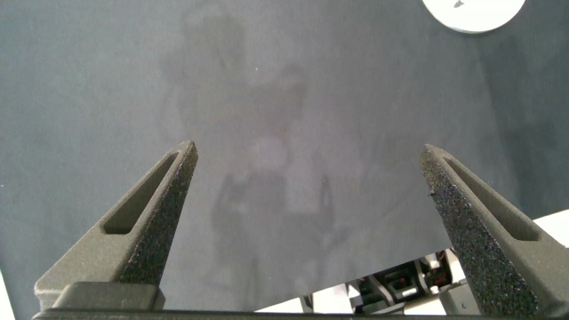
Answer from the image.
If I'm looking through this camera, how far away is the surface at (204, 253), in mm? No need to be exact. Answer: about 316 mm
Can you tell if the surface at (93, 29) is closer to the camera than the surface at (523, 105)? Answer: yes
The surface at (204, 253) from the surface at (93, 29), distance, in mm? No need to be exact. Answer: about 269 mm
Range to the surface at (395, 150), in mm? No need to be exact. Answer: about 337 mm
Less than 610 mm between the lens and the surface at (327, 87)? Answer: yes
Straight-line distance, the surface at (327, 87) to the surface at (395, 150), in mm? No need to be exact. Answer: about 108 mm
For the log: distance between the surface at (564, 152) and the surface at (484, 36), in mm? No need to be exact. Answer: about 177 mm
